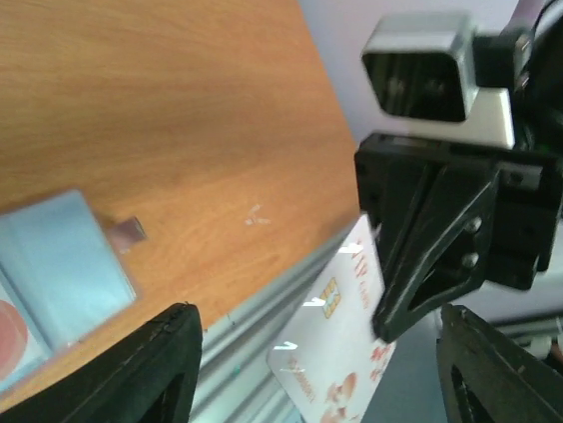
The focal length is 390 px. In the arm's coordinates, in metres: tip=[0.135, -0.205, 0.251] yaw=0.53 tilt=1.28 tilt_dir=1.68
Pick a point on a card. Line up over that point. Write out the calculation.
Card: at (326, 356)
Spot straight below the gripper: left of the picture
Gap right in the picture ≈ 0.028 m
Gap up in the picture ≈ 0.000 m
Picture right, in the arm's axes = (cos(yaw), sin(yaw)) = (cos(0.53), sin(0.53)) = (0.863, 0.506)
Picture up, in the arm's axes = (-sin(yaw), cos(yaw)) = (-0.506, 0.863)
Move = gap right * picture right + gap up * picture up = 0.028 * (0.863, 0.506) + 0.000 * (-0.506, 0.863) = (0.024, 0.014) m
Goal = tip + move = (0.135, -0.205) + (0.024, 0.014) = (0.159, -0.191) m
Length of the move = sqrt(0.024^2 + 0.014^2) = 0.028 m
Lined up before the move (within 0.02 m)? 0.028 >= 0.02, so no
